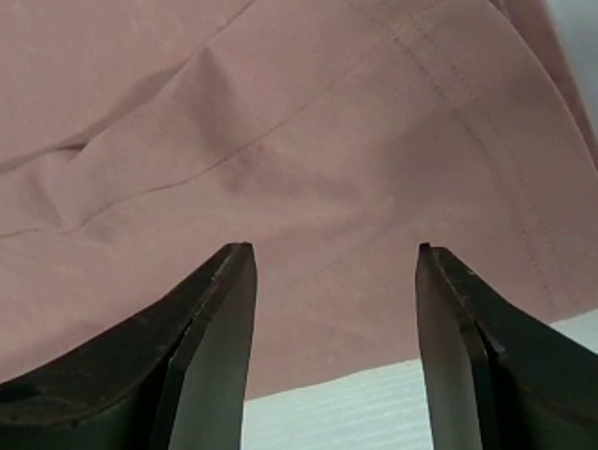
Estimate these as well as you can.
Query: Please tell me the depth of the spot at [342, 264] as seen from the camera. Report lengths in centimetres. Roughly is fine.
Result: It's 23 cm away.
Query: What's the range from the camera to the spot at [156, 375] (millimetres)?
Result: Maybe 83 mm.
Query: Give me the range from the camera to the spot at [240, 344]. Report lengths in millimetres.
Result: Around 127 mm.
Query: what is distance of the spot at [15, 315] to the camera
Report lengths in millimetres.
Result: That's 269 mm.
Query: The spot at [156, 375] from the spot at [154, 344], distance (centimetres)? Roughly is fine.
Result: That's roughly 1 cm.
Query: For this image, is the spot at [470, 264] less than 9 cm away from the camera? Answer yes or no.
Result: no
